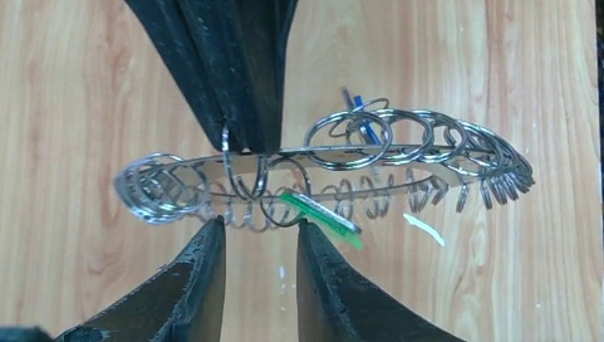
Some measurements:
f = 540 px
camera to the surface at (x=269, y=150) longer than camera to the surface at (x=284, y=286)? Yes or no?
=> no
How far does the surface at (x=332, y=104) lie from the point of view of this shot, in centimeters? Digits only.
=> 41.0
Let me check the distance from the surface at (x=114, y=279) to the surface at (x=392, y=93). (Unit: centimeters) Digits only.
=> 26.3
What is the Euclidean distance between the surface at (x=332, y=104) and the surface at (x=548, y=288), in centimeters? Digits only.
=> 19.2
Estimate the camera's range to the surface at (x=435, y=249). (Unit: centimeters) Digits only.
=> 38.1
